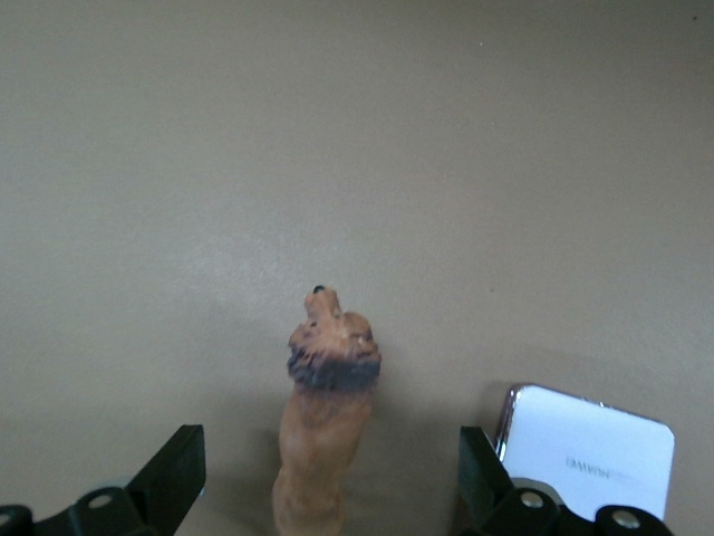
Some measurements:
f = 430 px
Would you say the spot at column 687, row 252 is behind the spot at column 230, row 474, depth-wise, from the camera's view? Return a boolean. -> true
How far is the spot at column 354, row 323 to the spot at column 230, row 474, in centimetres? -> 11 cm
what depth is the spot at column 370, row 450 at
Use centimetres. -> 20 cm
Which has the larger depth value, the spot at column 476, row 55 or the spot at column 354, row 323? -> the spot at column 476, row 55
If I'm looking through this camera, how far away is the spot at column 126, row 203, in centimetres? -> 21 cm
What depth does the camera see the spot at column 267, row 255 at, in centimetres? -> 21 cm
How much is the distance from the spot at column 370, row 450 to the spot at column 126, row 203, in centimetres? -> 17 cm
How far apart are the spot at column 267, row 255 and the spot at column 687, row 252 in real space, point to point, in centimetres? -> 22 cm
